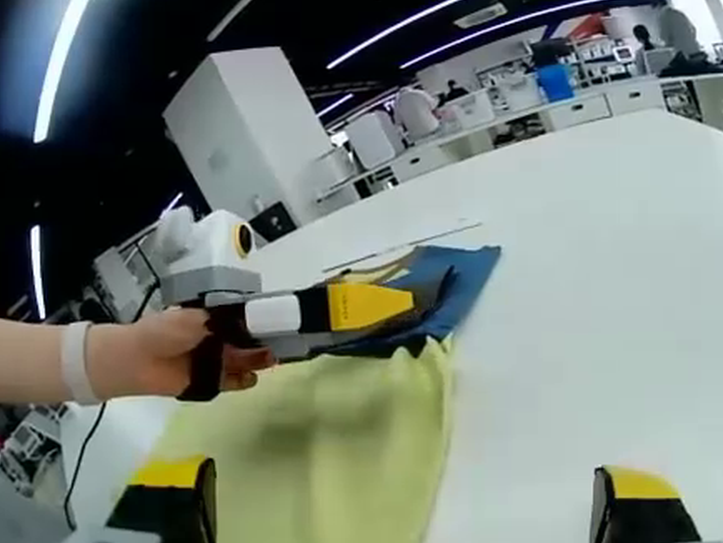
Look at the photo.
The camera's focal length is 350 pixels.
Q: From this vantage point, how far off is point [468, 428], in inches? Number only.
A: 6.5
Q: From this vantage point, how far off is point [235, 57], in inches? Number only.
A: 108.2
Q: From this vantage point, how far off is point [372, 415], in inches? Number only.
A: 8.3
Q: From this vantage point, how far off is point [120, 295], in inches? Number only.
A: 204.2
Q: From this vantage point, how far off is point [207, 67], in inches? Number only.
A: 102.9
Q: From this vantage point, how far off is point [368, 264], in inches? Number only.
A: 20.3
